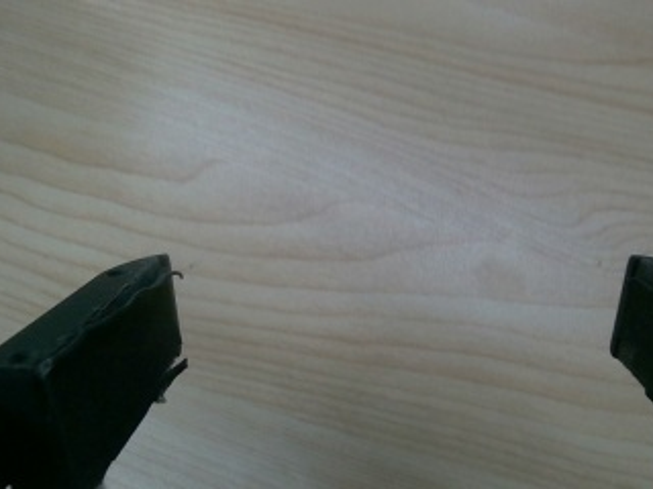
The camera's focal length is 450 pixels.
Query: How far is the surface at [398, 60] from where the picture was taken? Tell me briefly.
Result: The estimated depth of the surface at [398, 60] from the camera is 18.1 centimeters.
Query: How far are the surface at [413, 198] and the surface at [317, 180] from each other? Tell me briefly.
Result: The surface at [317, 180] lies at a distance from the surface at [413, 198] of about 3.8 centimeters.
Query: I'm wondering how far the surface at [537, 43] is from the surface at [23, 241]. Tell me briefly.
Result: A string stretched from the surface at [23, 241] to the surface at [537, 43] would measure 22.1 centimeters.
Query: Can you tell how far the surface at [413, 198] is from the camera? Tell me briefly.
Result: Looking through the camera, the surface at [413, 198] is about 17.3 centimeters away.
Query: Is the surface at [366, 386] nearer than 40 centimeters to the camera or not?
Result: yes
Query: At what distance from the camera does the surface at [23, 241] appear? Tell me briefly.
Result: The estimated depth of the surface at [23, 241] from the camera is 18.0 centimeters.
